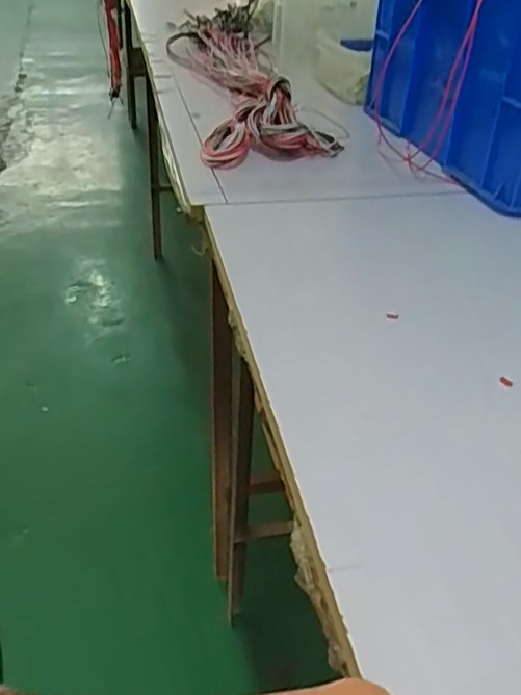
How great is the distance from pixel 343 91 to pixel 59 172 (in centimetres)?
190.9

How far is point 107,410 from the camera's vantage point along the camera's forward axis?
1732 millimetres

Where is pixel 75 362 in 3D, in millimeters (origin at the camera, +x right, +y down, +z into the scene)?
(-494, 40, 1803)

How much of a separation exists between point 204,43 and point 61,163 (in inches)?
64.37

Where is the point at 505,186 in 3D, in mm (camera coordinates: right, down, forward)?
(286, -187, 786)

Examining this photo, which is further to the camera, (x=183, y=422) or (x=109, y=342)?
(x=109, y=342)

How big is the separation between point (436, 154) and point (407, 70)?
6.46 inches

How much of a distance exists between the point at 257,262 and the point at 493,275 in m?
0.30

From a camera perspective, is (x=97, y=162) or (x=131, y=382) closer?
(x=131, y=382)

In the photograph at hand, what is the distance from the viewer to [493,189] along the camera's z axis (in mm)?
813

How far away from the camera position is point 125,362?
1.82 m

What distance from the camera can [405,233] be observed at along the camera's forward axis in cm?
86.2

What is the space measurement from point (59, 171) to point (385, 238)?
7.193 ft

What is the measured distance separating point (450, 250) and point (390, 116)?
0.849 feet

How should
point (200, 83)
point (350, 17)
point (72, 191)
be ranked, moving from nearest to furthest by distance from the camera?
1. point (200, 83)
2. point (350, 17)
3. point (72, 191)

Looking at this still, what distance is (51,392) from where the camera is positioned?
1.76 meters

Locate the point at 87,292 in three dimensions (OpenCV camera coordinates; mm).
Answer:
(-518, -164, 2018)

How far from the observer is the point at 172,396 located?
1607 millimetres

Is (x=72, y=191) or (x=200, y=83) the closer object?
(x=200, y=83)

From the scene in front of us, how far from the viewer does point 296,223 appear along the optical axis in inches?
33.25

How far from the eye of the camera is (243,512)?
109.2cm

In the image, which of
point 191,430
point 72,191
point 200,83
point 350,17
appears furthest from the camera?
point 72,191

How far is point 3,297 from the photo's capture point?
1985mm
